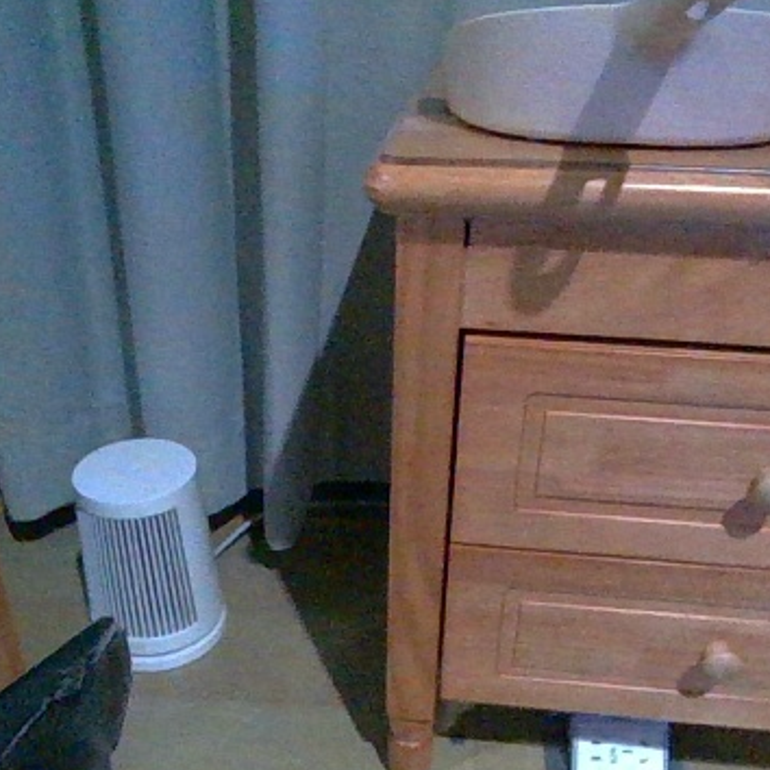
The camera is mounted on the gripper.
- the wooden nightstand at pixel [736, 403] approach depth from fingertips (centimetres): 36
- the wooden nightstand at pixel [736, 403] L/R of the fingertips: right
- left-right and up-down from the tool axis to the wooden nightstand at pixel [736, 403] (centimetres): right 18, down 14
